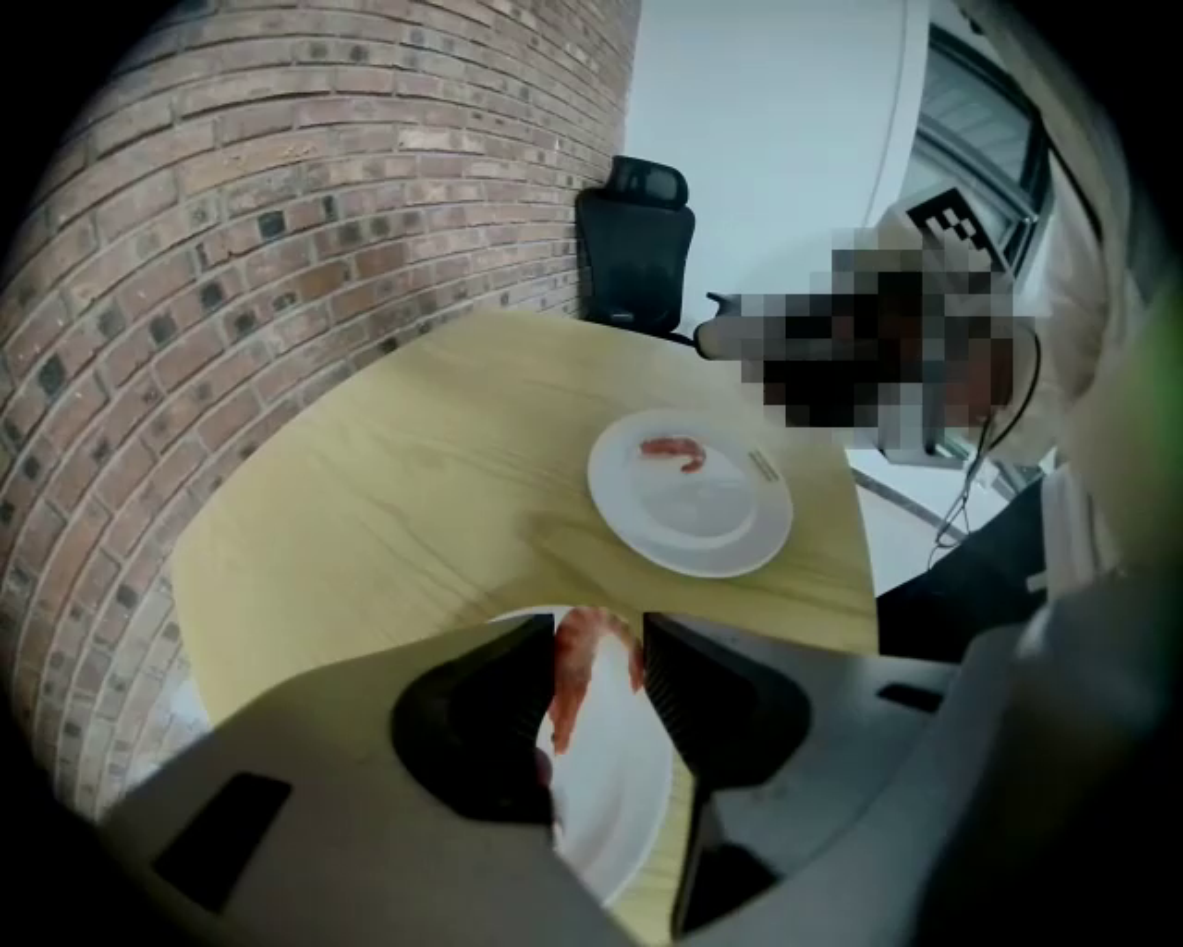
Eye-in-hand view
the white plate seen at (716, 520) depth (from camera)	18.4 centimeters.
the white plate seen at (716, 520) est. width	15.2 centimeters.
